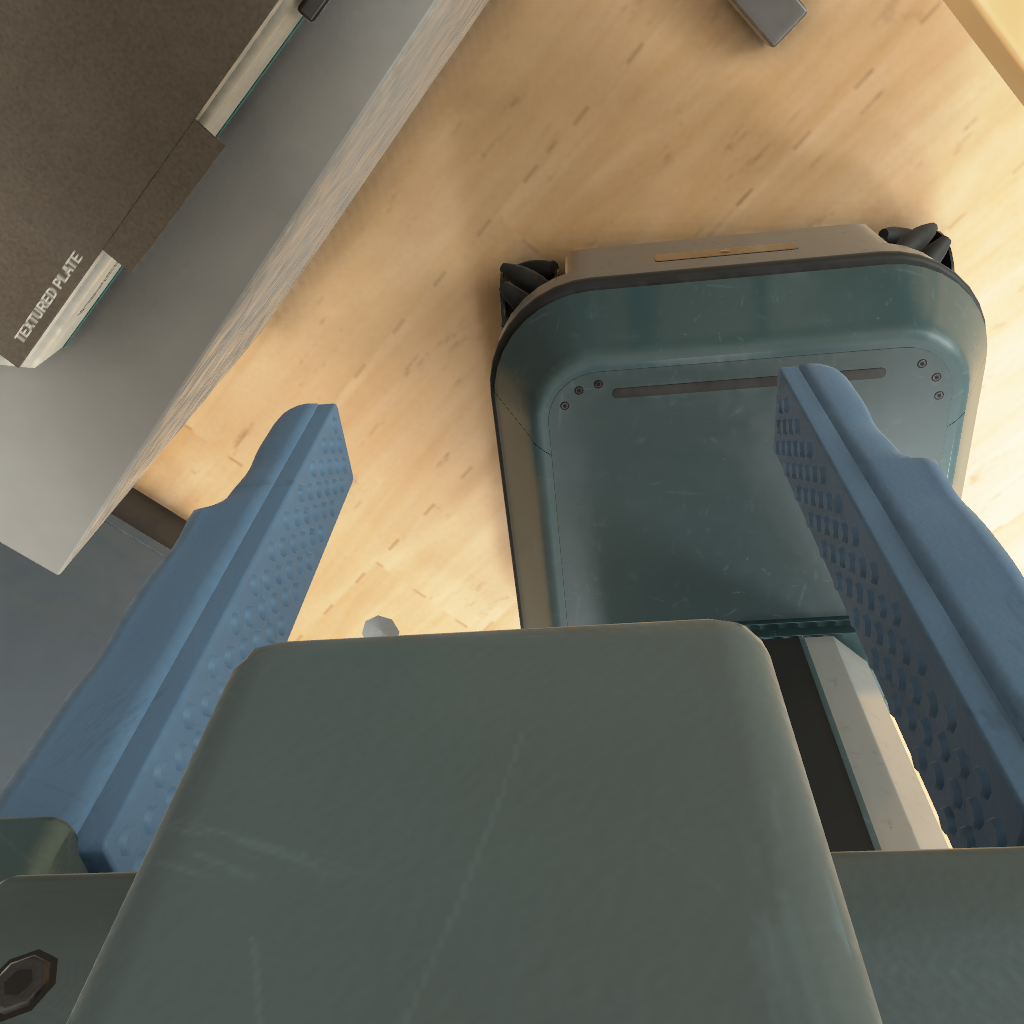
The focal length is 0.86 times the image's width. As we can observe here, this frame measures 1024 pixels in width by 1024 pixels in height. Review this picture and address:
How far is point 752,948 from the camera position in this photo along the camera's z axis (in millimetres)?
33

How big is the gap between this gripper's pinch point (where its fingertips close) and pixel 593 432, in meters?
0.679

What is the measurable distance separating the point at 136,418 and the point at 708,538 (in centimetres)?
55.7

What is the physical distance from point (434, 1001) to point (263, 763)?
0.052 ft

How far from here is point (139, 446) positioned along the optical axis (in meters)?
0.574

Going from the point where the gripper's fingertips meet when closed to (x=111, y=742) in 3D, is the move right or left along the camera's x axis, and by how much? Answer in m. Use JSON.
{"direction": "left", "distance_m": 0.050}

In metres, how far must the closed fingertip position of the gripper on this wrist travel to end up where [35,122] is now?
0.350

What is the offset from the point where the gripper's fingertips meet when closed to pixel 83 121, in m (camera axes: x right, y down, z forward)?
(-0.197, -0.156, 0.223)

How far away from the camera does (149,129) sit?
1.283ft

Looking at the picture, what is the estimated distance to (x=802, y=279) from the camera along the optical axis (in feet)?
2.674

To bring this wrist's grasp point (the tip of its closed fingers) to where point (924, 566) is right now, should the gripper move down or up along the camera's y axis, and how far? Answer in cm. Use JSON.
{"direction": "down", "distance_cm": 2.3}

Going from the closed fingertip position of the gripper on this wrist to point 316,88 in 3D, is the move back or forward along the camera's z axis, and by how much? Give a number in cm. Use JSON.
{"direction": "forward", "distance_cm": 29.0}

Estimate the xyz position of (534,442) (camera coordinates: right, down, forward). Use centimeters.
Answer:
(2.2, -6.7, 85.4)

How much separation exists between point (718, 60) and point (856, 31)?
0.136 meters

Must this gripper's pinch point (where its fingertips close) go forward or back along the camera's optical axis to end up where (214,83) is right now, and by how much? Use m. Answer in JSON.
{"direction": "forward", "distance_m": 0.212}

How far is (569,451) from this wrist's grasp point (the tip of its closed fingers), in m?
0.688

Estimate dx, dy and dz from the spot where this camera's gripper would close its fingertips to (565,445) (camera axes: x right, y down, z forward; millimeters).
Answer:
(43, -47, 682)

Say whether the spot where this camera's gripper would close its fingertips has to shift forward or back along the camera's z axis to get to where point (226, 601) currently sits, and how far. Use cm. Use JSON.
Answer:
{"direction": "back", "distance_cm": 5.4}

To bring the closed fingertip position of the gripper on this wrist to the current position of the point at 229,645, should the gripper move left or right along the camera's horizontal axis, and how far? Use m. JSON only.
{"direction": "left", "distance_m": 0.044}

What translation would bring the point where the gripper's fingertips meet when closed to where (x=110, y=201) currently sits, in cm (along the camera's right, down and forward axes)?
(-19.3, -12.7, 24.1)
